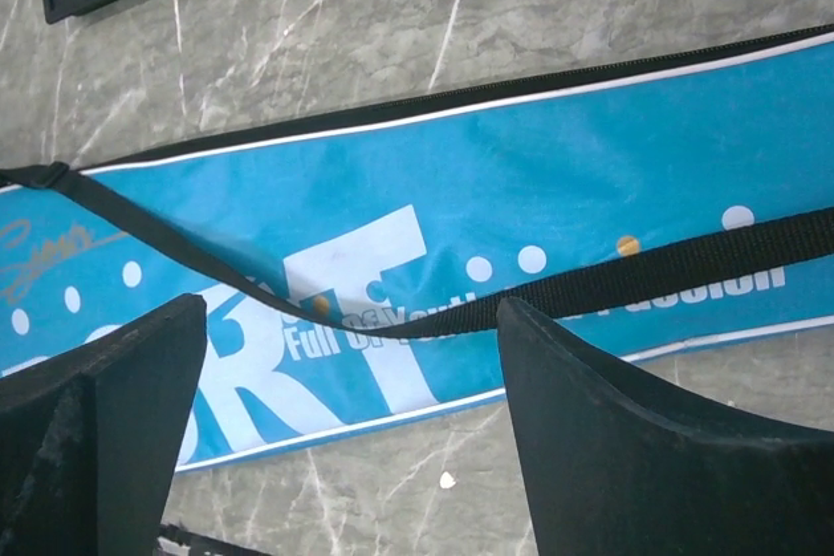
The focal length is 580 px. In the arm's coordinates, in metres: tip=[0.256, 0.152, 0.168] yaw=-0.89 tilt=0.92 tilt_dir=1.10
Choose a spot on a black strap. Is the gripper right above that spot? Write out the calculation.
Black strap: pixel (721, 256)
Spot straight below the gripper: (489, 263)
Error right in the image ≈ 0.089 m
Error up in the image ≈ 0.006 m
Image right, in the arm's axes = (cos(yaw), sin(yaw)) = (cos(-0.89), sin(-0.89)) = (0.629, -0.777)
Image up, in the arm's axes = (-sin(yaw), cos(yaw)) = (0.777, 0.629)
Move = error right × image right + error up × image up = 0.089 × (0.629, -0.777) + 0.006 × (0.777, 0.629) = (0.061, -0.065) m
Target = tip + move = (0.256, 0.152) + (0.061, -0.065) = (0.317, 0.087) m
Distance to move = √(0.061² + (-0.065)²) = 0.089 m
Lined up (within 0.02 m)? 0.089 ≥ 0.02, so no
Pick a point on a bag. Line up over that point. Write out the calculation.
Bag: pixel (675, 197)
Spot straight below the gripper: (489, 263)
Error right in the image ≈ 0.074 m
Error up in the image ≈ 0.029 m
Image right, in the arm's axes = (cos(yaw), sin(yaw)) = (cos(-0.89), sin(-0.89)) = (0.629, -0.777)
Image up, in the arm's axes = (-sin(yaw), cos(yaw)) = (0.777, 0.629)
Move = error right × image right + error up × image up = 0.074 × (0.629, -0.777) + 0.029 × (0.777, 0.629) = (0.069, -0.039) m
Target = tip + move = (0.256, 0.152) + (0.069, -0.039) = (0.325, 0.113) m
Distance to move = √(0.069² + (-0.039)²) = 0.079 m
Lined up already (within 0.02 m)? 0.079 ≥ 0.02, so no
